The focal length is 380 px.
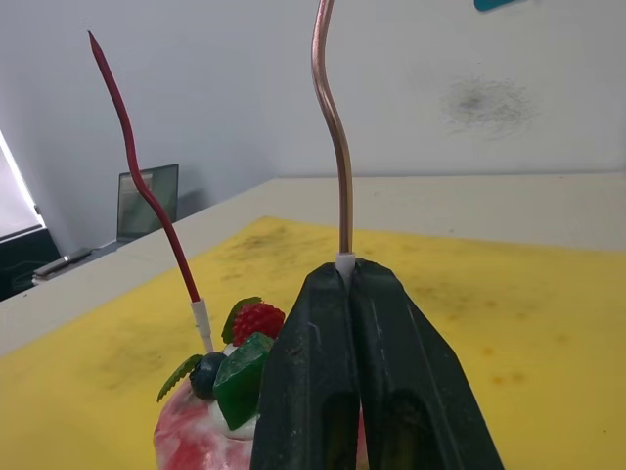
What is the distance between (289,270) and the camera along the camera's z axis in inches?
14.90

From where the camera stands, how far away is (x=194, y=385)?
130 mm

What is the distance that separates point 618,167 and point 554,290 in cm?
31.5

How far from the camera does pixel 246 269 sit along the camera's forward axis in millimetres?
405

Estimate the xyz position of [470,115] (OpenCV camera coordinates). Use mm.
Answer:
(237, -177, 566)

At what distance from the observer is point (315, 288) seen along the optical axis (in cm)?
7.9

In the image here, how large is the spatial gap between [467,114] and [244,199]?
1.402ft

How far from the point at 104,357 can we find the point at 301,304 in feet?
0.955

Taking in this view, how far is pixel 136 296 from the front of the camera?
1.317 feet

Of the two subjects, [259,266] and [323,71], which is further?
[259,266]

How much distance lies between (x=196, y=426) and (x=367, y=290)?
3.19 inches

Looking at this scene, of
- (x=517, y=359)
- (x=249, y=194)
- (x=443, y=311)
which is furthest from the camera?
(x=249, y=194)

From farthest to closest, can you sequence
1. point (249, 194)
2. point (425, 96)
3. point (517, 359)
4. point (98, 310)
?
1. point (249, 194)
2. point (425, 96)
3. point (98, 310)
4. point (517, 359)

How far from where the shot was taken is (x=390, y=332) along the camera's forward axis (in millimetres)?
68

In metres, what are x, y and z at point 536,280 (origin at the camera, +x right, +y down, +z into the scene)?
(0.167, 0.035, 0.281)

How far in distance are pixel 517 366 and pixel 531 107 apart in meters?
0.429

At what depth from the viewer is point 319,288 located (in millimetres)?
78

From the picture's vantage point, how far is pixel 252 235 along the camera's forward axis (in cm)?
50.6

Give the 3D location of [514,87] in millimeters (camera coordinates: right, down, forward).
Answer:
(277, -200, 517)

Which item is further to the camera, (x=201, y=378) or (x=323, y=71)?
(x=201, y=378)

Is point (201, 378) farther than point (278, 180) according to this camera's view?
No

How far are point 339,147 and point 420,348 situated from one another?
48mm

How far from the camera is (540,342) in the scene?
0.731 ft
